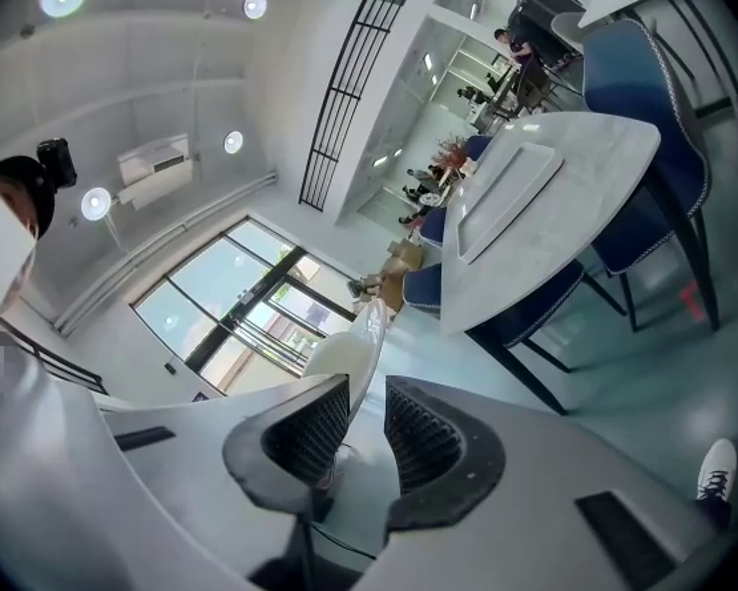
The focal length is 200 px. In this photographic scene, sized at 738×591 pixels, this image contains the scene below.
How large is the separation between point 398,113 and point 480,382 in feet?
17.529

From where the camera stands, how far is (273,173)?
4.678 meters

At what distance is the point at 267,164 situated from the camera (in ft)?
14.634

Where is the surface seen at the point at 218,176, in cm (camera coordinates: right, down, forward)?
(-387.2, -300.8, 388.9)

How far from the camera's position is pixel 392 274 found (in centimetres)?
419.0

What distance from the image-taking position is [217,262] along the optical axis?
12.279 feet

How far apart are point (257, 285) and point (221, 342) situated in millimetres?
1350

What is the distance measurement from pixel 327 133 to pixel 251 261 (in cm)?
340.0

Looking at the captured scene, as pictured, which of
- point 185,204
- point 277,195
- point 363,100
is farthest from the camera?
point 277,195

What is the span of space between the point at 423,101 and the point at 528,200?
6.226m

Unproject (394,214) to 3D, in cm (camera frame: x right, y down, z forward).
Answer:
(79.9, -250.1, 592.9)

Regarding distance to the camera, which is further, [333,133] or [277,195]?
[277,195]

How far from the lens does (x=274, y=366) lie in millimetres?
3369

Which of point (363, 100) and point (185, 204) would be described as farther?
point (185, 204)

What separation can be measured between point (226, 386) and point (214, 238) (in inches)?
131.12

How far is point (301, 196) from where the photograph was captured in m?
5.095

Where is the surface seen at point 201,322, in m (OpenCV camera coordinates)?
(-3.118, 0.562, 3.091)

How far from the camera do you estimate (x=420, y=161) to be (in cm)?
527.6

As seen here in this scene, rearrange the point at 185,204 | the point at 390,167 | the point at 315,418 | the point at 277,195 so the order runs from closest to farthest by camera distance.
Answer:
the point at 315,418, the point at 185,204, the point at 277,195, the point at 390,167

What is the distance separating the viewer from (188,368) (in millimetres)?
2602

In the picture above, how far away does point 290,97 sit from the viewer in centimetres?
305.6

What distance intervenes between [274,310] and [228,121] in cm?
451.7

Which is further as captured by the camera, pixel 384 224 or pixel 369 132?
pixel 384 224
